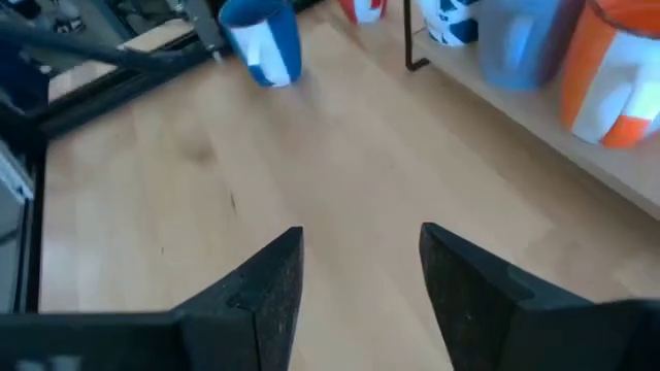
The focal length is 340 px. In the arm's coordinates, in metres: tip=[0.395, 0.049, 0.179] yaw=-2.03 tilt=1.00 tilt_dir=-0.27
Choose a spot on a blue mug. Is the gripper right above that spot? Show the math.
Blue mug: pixel (258, 21)
Going straight down, the gripper lands at: (412, 345)
Gap right in the picture ≈ -0.129 m
Gap up in the picture ≈ 0.351 m
Picture right, in the arm's axes = (cos(yaw), sin(yaw)) = (cos(-2.03), sin(-2.03)) = (-0.443, -0.896)
Picture up, in the arm's axes = (-sin(yaw), cos(yaw)) = (0.896, -0.443)
Move = gap right × picture right + gap up × picture up = -0.129 × (-0.443, -0.896) + 0.351 × (0.896, -0.443) = (0.372, -0.040) m
Goal = tip + move = (0.395, 0.049) + (0.372, -0.040) = (0.767, 0.009) m
Length of the move = √(0.372² + (-0.040)²) = 0.374 m
Lined up (within 0.02 m)? 0.374 ≥ 0.02, so no
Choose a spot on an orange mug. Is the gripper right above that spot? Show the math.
Orange mug: pixel (611, 88)
Going straight down, the gripper lands at: (412, 345)
Gap right in the picture ≈ 0.150 m
Gap up in the picture ≈ 0.125 m
Picture right, in the arm's axes = (cos(yaw), sin(yaw)) = (cos(-2.03), sin(-2.03)) = (-0.443, -0.896)
Picture up, in the arm's axes = (-sin(yaw), cos(yaw)) = (0.896, -0.443)
Move = gap right × picture right + gap up × picture up = 0.150 × (-0.443, -0.896) + 0.125 × (0.896, -0.443) = (0.046, -0.190) m
Goal = tip + move = (0.395, 0.049) + (0.046, -0.190) = (0.441, -0.141) m
Length of the move = √(0.046² + (-0.190)²) = 0.195 m
Lined up (within 0.02 m)? 0.195 ≥ 0.02, so no
